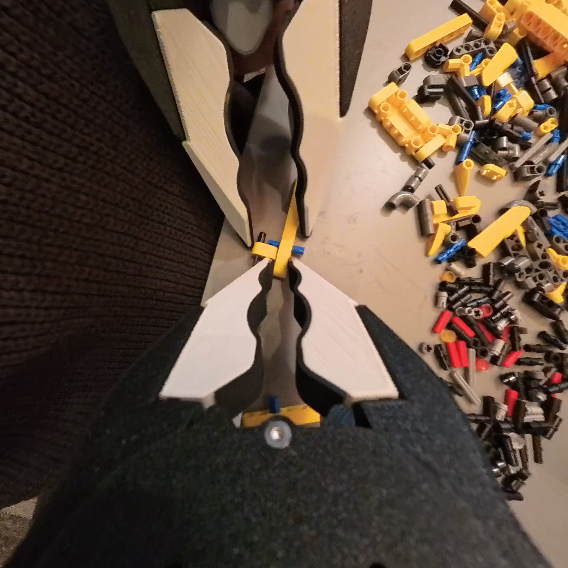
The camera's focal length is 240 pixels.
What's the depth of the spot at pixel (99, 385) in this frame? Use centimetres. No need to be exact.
13 cm
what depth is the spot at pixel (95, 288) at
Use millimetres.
104 mm
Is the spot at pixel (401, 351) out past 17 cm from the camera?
Nope
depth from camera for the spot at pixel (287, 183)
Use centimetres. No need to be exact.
16 cm
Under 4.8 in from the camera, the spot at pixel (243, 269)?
Nope
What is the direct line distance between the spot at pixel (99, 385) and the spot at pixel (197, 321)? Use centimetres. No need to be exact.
9 cm
